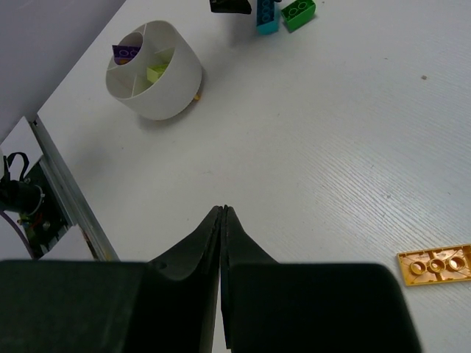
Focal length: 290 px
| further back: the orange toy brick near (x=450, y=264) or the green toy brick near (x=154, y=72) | The green toy brick |
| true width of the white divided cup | 14.4 cm |
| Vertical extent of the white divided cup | 11.7 cm |
